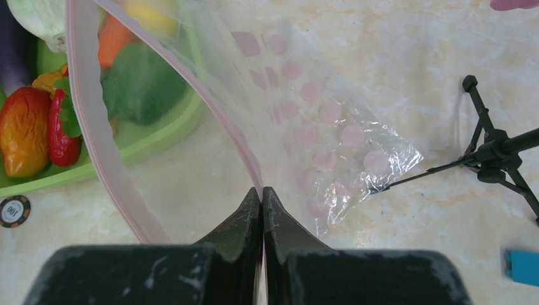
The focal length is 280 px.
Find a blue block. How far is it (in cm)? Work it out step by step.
Location: (522, 265)
Edge pixels: (521, 250), (521, 283)
Apparent size = 283 - 250 = 33 px
Real size ~ 3.3 cm
Distance = focal length * real size / apparent size = 280 * 3.3 / 33 = 28.0 cm
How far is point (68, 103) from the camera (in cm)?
31.6
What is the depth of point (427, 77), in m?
0.356
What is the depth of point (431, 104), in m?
0.346
